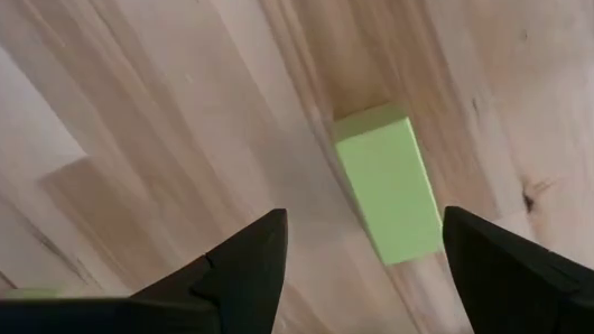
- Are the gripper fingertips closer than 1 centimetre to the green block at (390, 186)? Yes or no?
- No.
